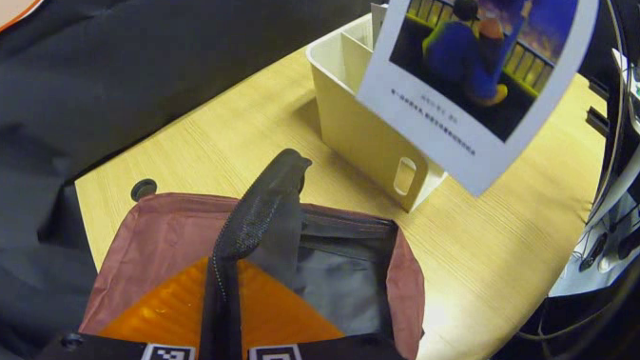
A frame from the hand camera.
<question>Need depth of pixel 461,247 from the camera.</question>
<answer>The z-distance from the camera to pixel 461,247 is 39.9 cm.</answer>
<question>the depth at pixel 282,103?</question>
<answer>From the viewpoint of this photo, pixel 282,103 is 60.2 cm away.</answer>
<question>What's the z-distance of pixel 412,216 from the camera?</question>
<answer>The camera is separated from pixel 412,216 by 43.6 cm.</answer>
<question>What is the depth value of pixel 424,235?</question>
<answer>From where the picture was taken, pixel 424,235 is about 41.6 cm away.</answer>
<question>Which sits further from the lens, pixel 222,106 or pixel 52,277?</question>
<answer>Of the two, pixel 52,277 and pixel 222,106, the farther is pixel 222,106.</answer>
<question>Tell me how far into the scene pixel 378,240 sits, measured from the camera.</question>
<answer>Along the camera's viewing axis, pixel 378,240 is 35.6 cm out.</answer>
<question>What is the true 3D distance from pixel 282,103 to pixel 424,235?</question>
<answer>The 3D distance between pixel 282,103 and pixel 424,235 comes to 39.7 cm.</answer>
